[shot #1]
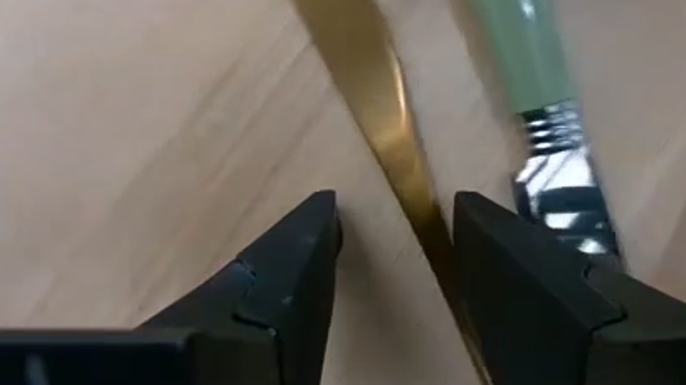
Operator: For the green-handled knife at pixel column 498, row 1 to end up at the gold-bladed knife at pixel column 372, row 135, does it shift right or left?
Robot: Left
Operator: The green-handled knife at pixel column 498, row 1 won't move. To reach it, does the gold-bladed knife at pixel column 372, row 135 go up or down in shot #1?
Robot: Up
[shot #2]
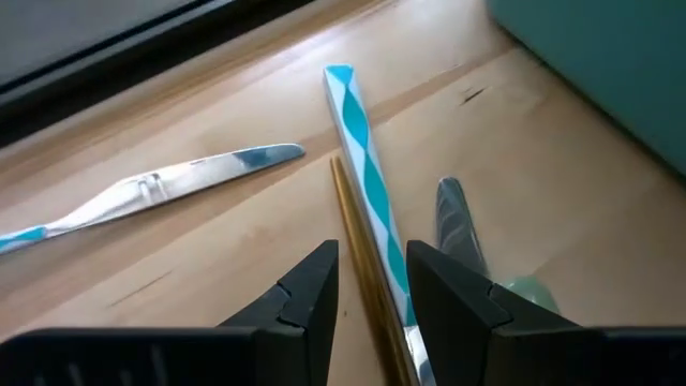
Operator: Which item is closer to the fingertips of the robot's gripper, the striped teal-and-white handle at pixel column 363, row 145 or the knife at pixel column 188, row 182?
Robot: The striped teal-and-white handle
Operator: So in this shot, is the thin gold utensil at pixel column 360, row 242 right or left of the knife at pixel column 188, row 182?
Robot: Right
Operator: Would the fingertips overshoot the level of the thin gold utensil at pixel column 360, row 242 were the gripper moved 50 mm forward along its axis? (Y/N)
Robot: Y
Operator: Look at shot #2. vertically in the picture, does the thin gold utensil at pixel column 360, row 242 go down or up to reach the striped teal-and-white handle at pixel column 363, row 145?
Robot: Up
